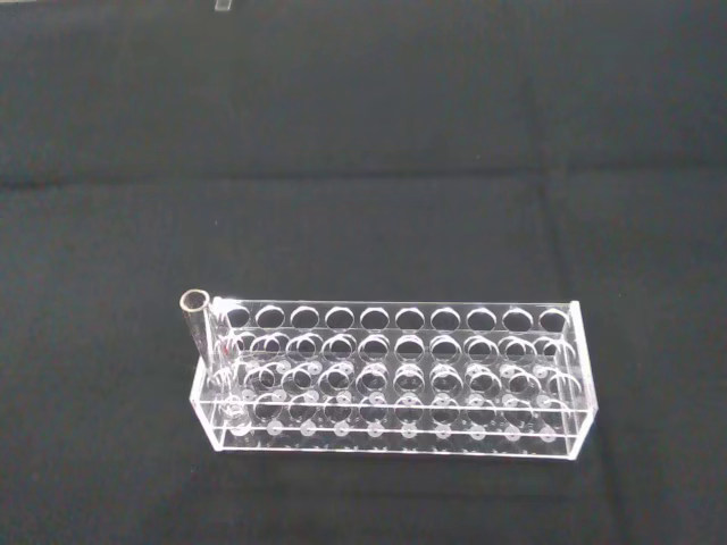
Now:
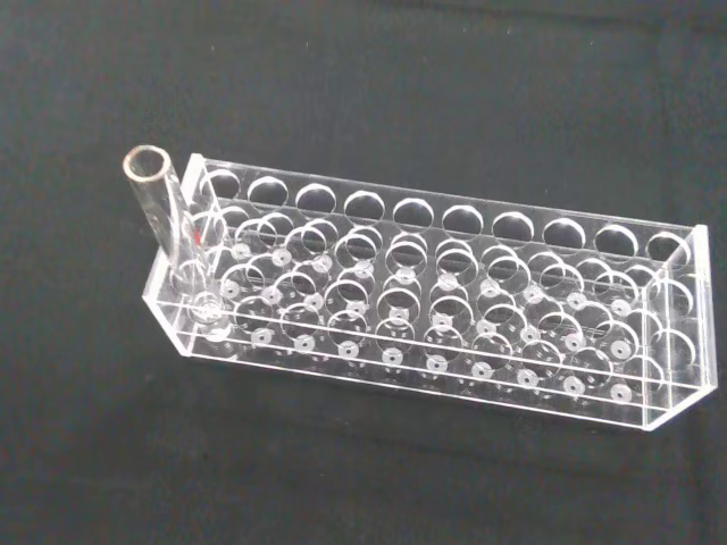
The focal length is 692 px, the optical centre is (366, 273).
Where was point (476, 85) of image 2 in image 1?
[414, 226]
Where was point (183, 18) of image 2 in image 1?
[190, 205]
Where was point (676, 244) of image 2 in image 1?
[561, 317]
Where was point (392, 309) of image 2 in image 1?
[369, 391]
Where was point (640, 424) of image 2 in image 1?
[565, 455]
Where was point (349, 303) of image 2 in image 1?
[337, 391]
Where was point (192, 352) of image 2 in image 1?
[223, 446]
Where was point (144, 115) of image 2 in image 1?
[168, 278]
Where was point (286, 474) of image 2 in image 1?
[305, 528]
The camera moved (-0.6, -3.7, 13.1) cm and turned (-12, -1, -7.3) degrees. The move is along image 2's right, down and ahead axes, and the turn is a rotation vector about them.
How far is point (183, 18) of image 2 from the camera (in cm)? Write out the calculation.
Match in image 1: (190, 205)
Lens distortion: small
Without the rotation = (190, 205) rotated by (12, 1, 7.3) degrees = (215, 32)
Disparity in x = 215 - 183 = 32 px
Pixels from centre = 215 - 366 = -151 px
Depth = (focal length * move right - pixels from centre * move ahead) / disparity = (692 * (-0.6) - (-151) * 13.1) / 32 = (-415.2 - (-1978.1)) / 32 = 1562.9 / 32 = 48.8 cm
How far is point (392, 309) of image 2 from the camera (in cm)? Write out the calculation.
Match in image 1: (369, 391)
Lens distortion: small
Without the rotation = (369, 391) rotated by (12, 1, 7.3) degrees = (375, 246)
Disparity in y = 246 - 309 = -63 px
Pixels from centre = 246 - 273 = -27 px
Depth = (focal length * move down - pixels from centre * move ahead) / disparity = (692 * (-3.7) - (-27) * 13.1) / (-63) = (-2560.4 - (-353.7)) / (-63) = -2206.7 / (-63) = 35.0 cm
